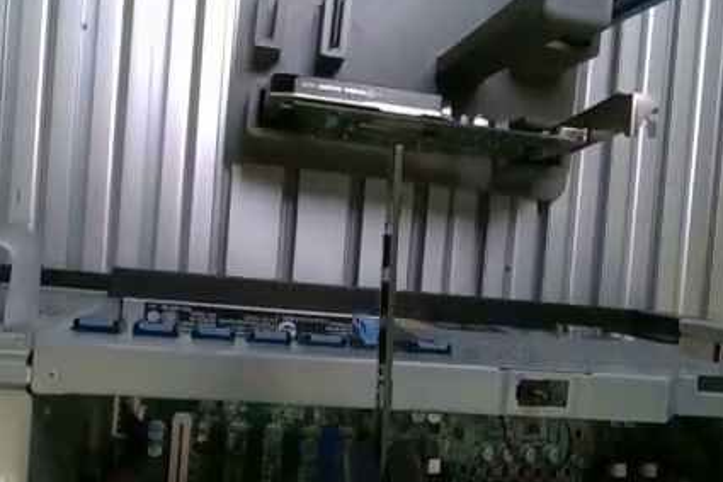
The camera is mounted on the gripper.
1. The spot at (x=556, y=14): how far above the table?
14.4 cm
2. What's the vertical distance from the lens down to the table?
38.9 cm
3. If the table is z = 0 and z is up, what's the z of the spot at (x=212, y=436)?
1.6 cm
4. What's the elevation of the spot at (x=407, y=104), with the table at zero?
8.0 cm
